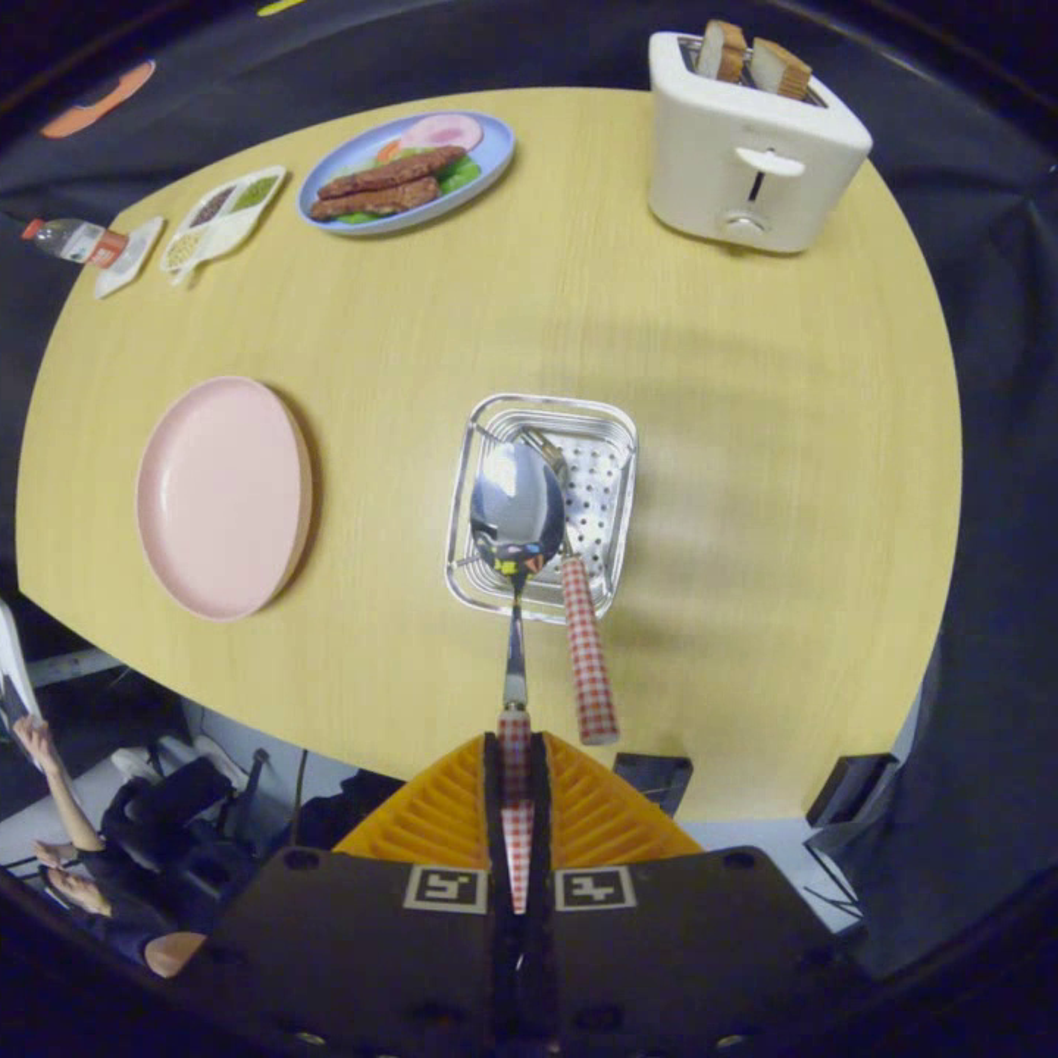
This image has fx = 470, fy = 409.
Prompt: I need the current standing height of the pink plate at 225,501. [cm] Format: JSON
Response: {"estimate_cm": 2.1}

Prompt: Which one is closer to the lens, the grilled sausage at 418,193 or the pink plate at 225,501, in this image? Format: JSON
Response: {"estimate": "grilled sausage"}

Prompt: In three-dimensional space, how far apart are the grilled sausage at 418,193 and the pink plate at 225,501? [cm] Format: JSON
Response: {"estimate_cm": 33.1}

